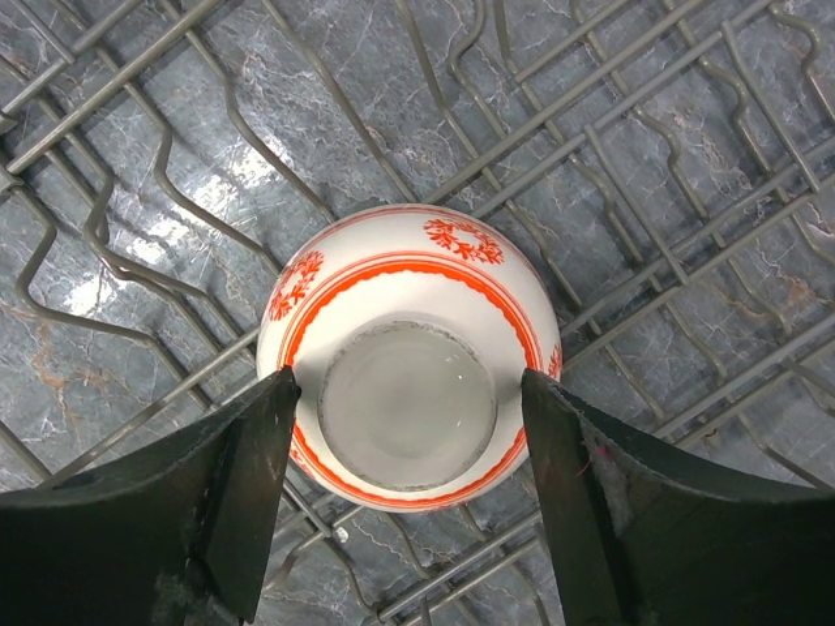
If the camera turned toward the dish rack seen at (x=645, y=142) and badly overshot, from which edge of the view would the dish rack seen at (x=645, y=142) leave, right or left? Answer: Left
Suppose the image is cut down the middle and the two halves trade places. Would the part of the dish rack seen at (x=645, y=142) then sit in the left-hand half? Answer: Yes
